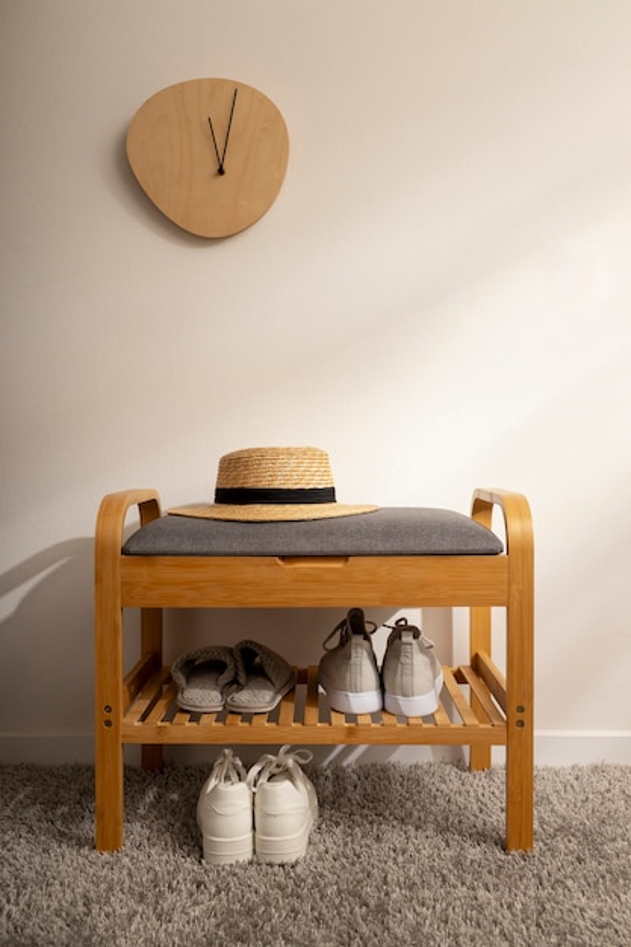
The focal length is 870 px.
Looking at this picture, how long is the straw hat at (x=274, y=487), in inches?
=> 12.3 in.
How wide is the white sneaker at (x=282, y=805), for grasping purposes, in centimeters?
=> 8.7 cm.
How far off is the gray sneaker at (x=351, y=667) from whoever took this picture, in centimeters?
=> 128.0 cm.
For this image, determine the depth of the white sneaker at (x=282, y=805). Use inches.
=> 47.3 in.
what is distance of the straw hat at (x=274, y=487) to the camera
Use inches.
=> 51.6 in.
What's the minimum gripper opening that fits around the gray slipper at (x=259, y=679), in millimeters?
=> 88 mm.
